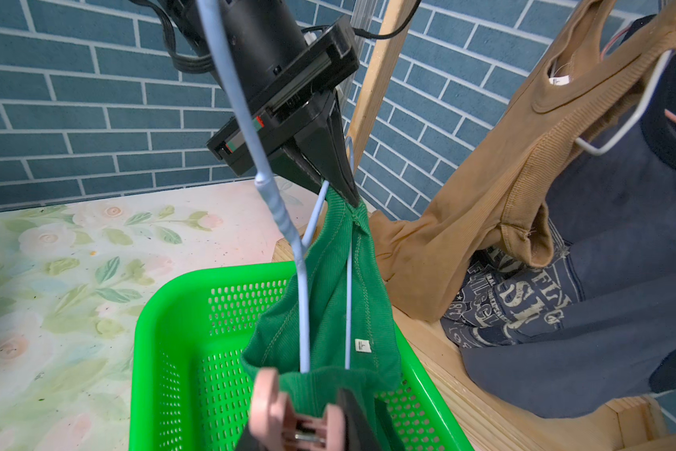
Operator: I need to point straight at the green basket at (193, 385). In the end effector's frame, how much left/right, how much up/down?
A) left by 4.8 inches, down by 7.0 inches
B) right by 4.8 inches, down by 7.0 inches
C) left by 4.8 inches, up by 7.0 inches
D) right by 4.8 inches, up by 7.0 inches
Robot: A
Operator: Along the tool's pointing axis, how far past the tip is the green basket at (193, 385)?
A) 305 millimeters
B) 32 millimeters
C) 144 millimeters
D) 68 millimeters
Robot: C
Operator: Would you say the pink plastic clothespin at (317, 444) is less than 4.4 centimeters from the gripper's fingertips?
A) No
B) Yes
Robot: B
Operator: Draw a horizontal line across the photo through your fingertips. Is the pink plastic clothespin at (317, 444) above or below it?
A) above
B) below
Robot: B
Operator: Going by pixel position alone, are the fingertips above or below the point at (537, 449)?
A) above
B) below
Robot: A
